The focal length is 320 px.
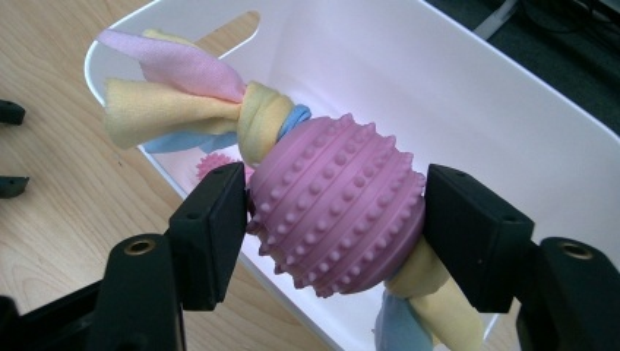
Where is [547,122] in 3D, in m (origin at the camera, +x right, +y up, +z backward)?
(0.146, 0.033, -0.192)

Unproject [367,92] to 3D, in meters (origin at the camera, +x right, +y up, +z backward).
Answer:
(0.052, 0.074, -0.281)

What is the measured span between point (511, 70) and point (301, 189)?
17.6 centimetres

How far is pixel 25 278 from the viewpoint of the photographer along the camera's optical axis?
242 millimetres

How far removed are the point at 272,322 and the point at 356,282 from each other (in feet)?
0.611

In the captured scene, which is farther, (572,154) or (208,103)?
(572,154)

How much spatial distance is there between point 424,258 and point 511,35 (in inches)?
65.20

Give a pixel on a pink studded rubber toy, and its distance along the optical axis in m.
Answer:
(339, 201), 0.085 m

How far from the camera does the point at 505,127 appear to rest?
0.213 m

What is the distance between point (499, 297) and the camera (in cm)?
7.2

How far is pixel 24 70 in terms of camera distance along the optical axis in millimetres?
316

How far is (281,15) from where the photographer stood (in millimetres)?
254

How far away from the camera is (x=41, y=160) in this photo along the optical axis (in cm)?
28.2

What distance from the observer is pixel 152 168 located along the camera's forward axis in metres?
0.289

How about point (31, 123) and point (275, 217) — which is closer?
point (275, 217)

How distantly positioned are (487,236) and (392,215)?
24 mm

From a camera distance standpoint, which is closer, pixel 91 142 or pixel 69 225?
pixel 69 225

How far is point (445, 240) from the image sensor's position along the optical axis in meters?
0.085
